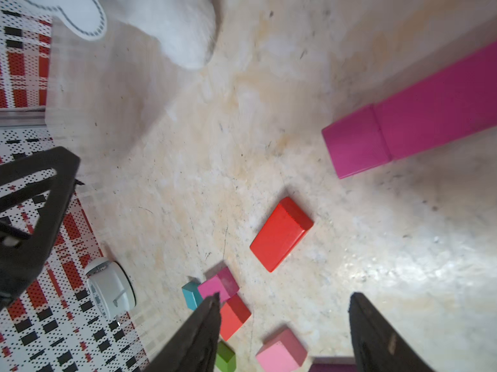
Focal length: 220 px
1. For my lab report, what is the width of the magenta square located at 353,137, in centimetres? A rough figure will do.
About 3 centimetres.
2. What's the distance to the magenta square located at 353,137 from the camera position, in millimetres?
About 121 millimetres.
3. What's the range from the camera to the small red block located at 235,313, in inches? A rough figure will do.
About 9 inches.
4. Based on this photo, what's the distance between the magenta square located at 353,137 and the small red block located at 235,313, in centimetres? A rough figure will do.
About 22 centimetres.
